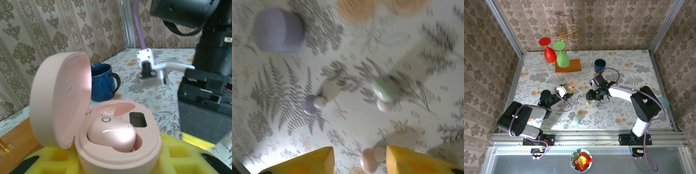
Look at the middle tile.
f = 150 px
Determine if the end effector, advanced 10 centimeters along its pointing direction, would still be short of the lilac case @ (278,30).
Answer:
No
Is the gripper more to the left than the lilac case @ (278,30) is?
Answer:
No
The loose pink earbud @ (369,159) is the target. How far do I shift sideways and vertically to align?
Answer:
0.8 centimeters right; 3.4 centimeters down
